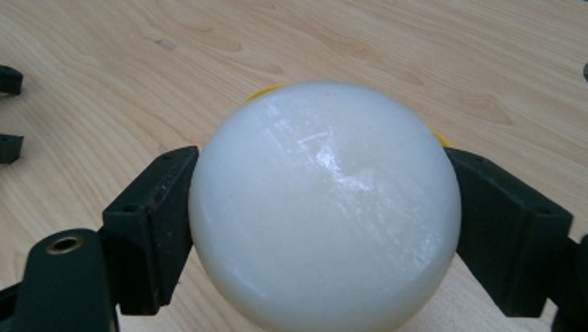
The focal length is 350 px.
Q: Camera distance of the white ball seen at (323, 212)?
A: The camera is 2.9 inches from the white ball seen at (323, 212).
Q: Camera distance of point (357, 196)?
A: The camera is 2.9 inches from point (357, 196).
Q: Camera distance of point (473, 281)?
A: The camera is 7.5 inches from point (473, 281).
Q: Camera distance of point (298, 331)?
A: The camera is 2.8 inches from point (298, 331).
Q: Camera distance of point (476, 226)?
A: The camera is 3.3 inches from point (476, 226).
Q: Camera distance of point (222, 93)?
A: The camera is 11.0 inches from point (222, 93).
